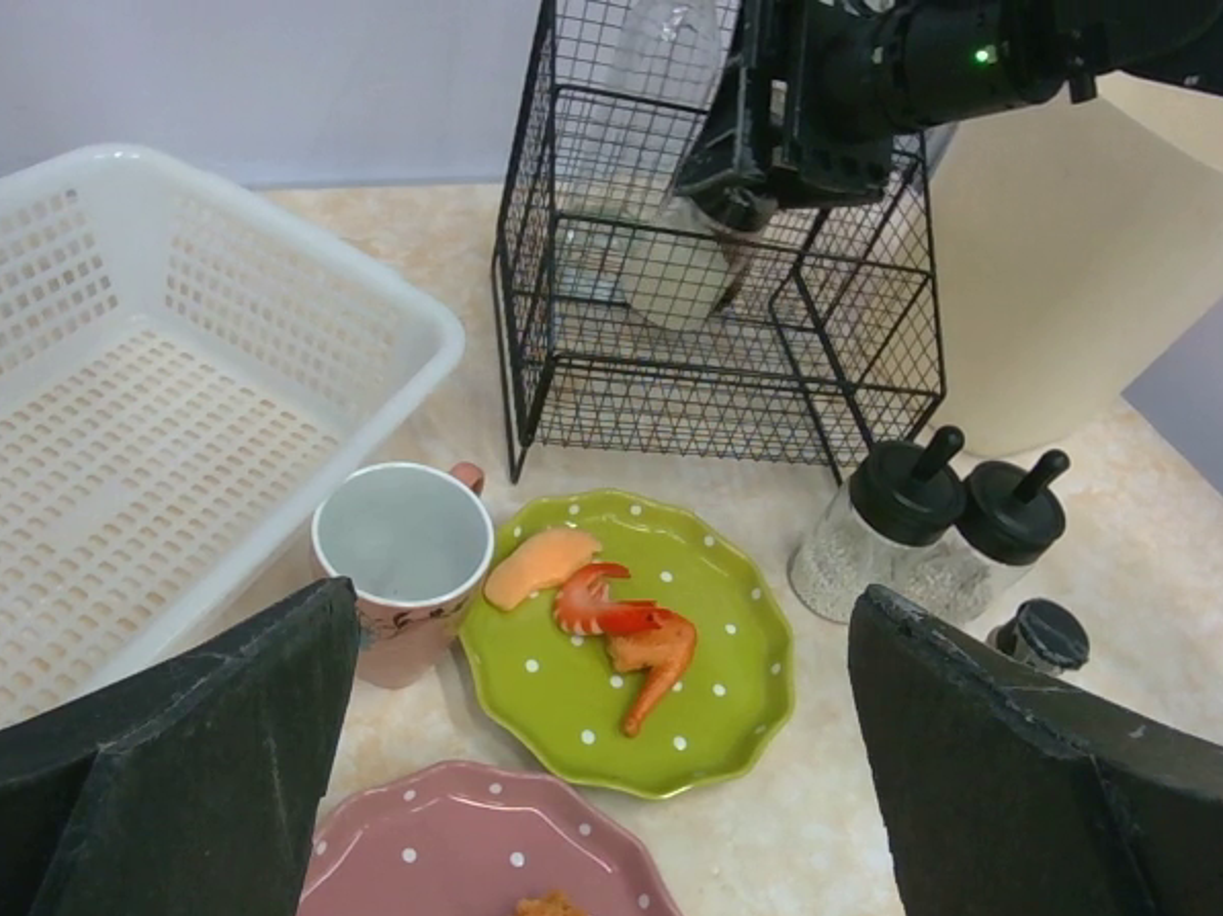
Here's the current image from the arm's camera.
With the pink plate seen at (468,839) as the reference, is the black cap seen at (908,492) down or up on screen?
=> up
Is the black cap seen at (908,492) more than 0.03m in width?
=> yes
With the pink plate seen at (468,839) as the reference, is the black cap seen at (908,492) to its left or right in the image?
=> right
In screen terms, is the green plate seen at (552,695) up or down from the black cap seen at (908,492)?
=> down
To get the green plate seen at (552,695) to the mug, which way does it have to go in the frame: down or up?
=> up
